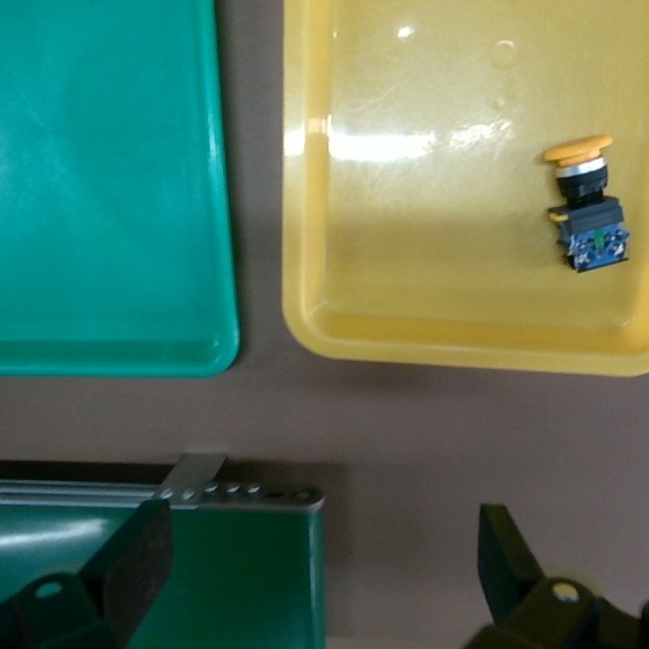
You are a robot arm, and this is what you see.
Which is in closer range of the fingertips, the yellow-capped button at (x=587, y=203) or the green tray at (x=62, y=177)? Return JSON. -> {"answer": "yellow-capped button"}
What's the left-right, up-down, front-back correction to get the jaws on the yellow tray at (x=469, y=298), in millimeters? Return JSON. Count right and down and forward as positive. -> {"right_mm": 86, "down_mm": -56, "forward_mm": 208}
